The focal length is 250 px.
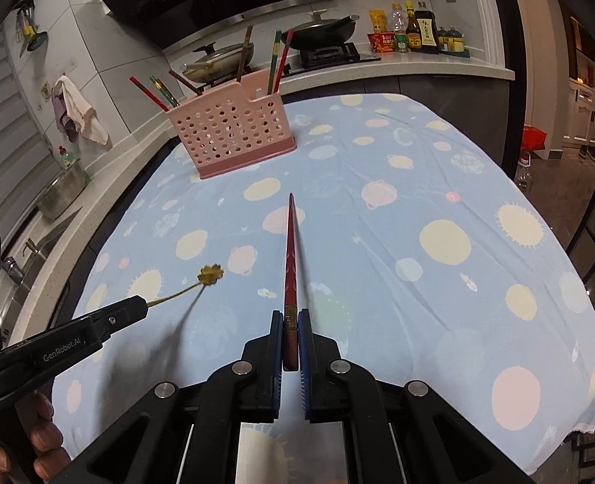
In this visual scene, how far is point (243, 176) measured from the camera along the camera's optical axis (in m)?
0.383

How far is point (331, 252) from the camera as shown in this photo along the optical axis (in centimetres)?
22.9

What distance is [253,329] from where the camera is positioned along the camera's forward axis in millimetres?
193

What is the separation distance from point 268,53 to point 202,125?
101.1 cm

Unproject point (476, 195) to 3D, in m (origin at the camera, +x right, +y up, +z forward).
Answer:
(0.205, 0.057, 0.231)

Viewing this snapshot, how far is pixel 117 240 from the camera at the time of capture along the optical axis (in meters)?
0.369

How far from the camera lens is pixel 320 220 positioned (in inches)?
10.33

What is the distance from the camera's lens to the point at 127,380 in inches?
7.05

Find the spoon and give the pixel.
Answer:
(210, 273)

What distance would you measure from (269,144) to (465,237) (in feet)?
1.058

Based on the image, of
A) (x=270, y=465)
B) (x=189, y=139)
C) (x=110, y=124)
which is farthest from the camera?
(x=110, y=124)

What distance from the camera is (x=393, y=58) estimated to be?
0.682 metres

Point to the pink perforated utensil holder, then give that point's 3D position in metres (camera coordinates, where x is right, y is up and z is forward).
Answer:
(233,137), at (-0.103, 0.172, 0.375)

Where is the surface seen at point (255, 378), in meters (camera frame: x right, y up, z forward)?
(-0.013, -0.044, 0.071)

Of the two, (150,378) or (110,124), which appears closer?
(150,378)

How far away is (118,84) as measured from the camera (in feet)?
2.051

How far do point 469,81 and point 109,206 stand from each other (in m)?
1.155

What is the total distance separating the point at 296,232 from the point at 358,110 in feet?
1.218

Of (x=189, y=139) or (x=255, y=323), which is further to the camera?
(x=189, y=139)

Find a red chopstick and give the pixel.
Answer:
[291,261]
